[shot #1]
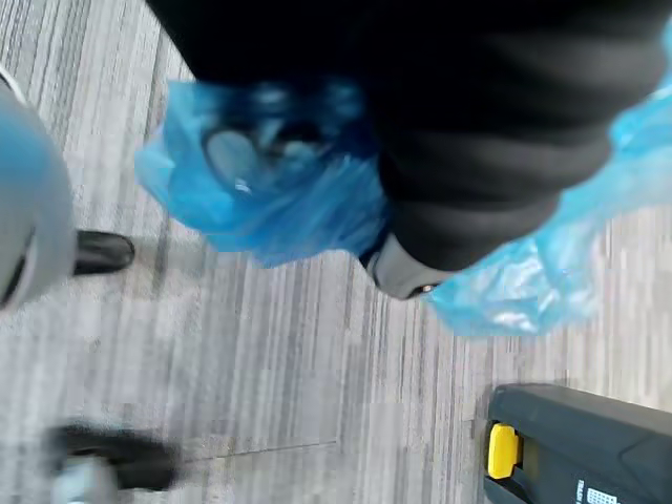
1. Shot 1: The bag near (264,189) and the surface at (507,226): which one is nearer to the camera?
the surface at (507,226)
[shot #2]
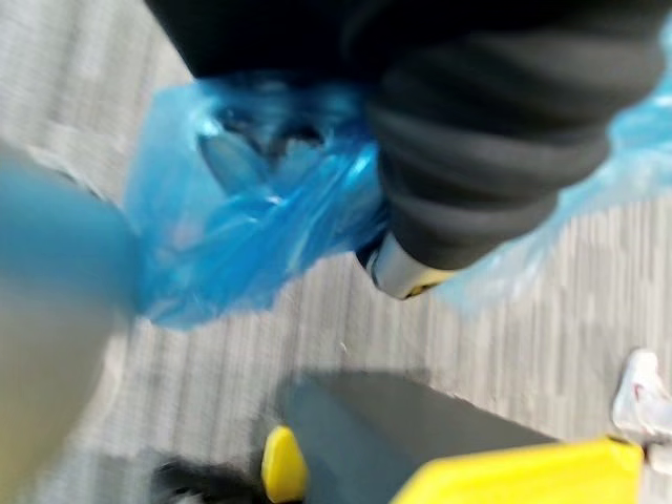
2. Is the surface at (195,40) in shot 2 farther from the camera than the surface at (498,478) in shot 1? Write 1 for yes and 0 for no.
0
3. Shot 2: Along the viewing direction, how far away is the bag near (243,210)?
0.088 m
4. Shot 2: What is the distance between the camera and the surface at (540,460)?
0.276 m
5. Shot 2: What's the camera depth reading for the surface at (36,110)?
0.454 m
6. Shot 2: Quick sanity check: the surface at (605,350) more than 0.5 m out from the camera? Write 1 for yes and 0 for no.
1
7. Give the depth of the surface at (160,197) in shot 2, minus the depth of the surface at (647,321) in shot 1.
-1.171 m
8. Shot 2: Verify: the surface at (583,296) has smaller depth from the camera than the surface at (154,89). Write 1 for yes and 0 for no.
0
